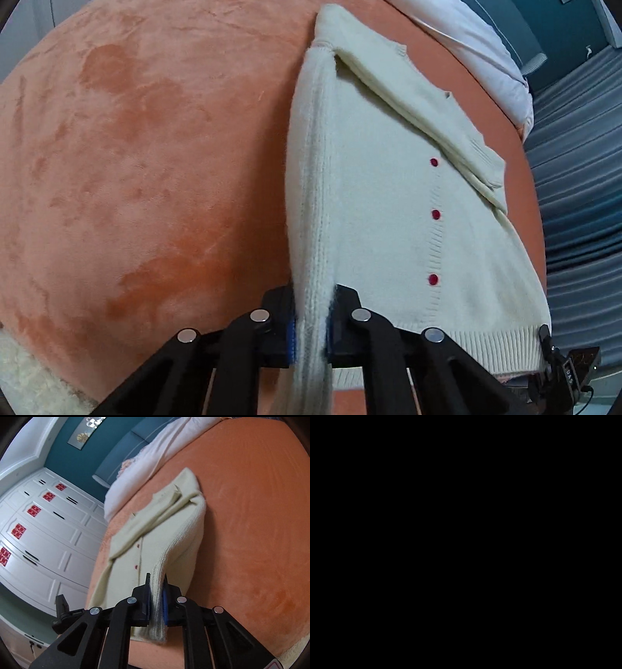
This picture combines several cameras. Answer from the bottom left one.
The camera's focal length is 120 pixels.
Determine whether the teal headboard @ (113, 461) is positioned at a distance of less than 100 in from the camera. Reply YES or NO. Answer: YES
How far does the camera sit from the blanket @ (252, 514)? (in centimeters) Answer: approximately 15.7 cm
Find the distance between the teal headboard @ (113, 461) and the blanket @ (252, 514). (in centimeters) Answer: approximately 194.0 cm
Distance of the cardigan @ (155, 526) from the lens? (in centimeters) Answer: approximately 36.0 cm
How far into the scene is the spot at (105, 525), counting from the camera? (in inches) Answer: approximately 75.1 in
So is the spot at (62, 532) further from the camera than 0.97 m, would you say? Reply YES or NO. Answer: YES
